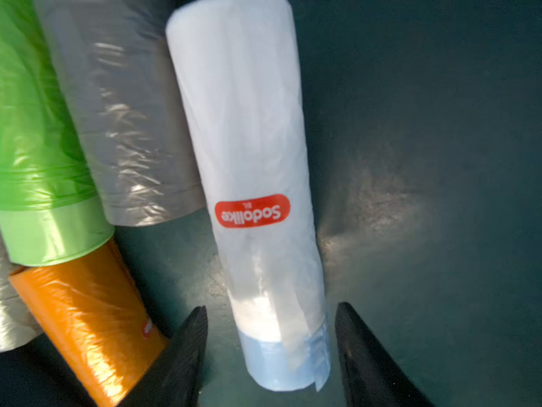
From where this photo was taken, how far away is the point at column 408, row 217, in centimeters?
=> Approx. 11.7 centimeters
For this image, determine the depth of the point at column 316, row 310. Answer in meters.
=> Approx. 0.095 meters
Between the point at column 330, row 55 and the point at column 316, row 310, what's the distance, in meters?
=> Approx. 0.100 meters
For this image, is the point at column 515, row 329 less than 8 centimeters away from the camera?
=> No
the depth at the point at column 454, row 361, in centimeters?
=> Approx. 14.4 centimeters
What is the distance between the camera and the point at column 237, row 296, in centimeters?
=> Approx. 9.1 centimeters
